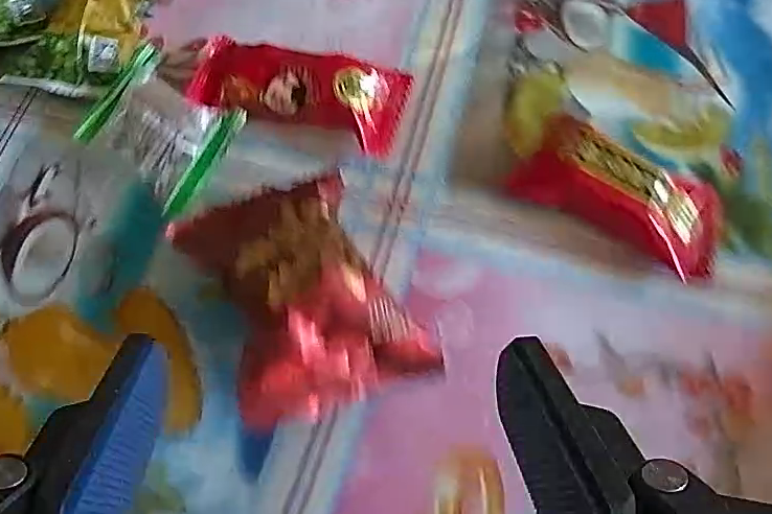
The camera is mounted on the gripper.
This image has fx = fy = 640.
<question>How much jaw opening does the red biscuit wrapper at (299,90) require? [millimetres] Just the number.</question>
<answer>24</answer>
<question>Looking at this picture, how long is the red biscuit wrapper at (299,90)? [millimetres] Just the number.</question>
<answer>72</answer>
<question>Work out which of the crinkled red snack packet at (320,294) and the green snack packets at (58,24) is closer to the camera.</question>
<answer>crinkled red snack packet</answer>
